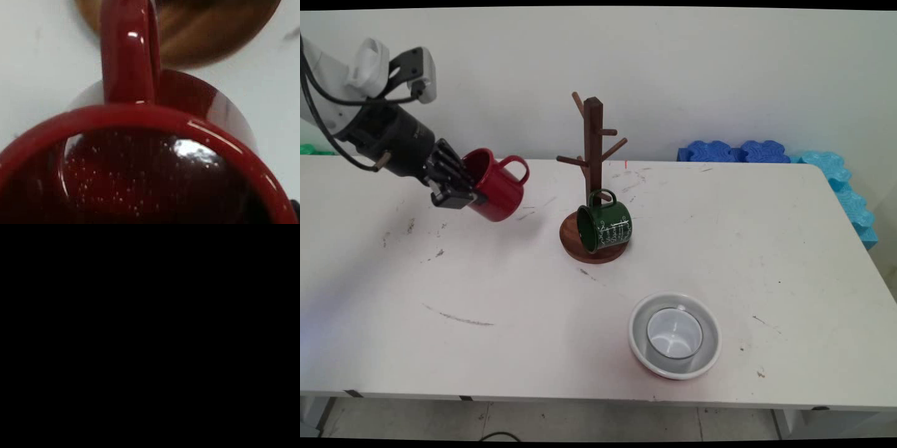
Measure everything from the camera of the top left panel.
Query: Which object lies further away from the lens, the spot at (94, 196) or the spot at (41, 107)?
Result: That's the spot at (41, 107).
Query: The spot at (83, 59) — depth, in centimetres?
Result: The depth is 42.9 centimetres.
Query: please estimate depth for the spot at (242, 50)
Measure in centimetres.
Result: It's roughly 42.2 centimetres from the lens.
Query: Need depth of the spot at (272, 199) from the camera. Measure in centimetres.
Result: I'd say 16.0 centimetres.
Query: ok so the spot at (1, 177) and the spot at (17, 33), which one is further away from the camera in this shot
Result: That's the spot at (17, 33).
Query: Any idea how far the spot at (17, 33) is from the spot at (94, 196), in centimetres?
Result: It comes to 23.7 centimetres.
